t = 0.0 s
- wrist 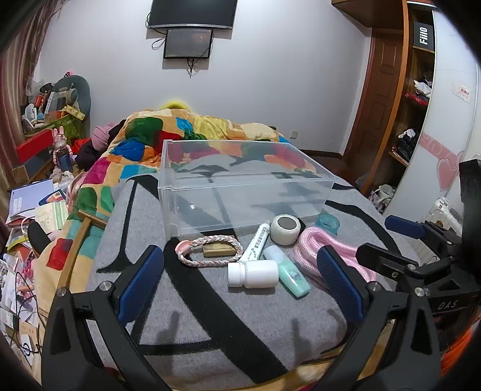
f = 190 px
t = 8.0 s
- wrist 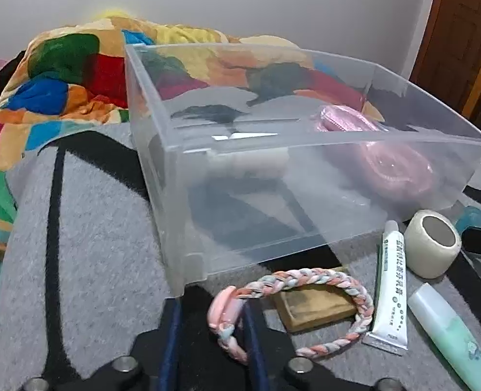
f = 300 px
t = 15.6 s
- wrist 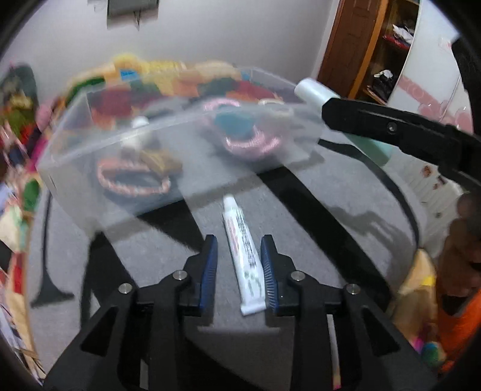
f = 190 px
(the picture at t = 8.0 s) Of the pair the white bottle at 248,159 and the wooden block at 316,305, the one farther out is the wooden block.
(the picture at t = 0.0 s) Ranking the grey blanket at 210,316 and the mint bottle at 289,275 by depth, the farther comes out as the mint bottle.
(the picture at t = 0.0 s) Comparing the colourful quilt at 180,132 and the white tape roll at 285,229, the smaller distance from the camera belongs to the white tape roll.
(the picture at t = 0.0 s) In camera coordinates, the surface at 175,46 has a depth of 109 cm.
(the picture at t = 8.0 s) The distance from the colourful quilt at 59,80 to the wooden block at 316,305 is 61 cm.
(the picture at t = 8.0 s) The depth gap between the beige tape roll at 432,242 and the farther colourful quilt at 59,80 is 34 cm.
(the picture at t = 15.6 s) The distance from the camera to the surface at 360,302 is 5 cm.
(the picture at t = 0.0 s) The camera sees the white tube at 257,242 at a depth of 22 cm.
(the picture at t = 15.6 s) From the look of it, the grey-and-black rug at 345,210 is 16 cm from the camera.
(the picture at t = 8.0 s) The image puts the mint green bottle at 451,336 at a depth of 11 cm.
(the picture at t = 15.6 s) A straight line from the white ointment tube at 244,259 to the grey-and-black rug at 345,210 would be 12 cm long.
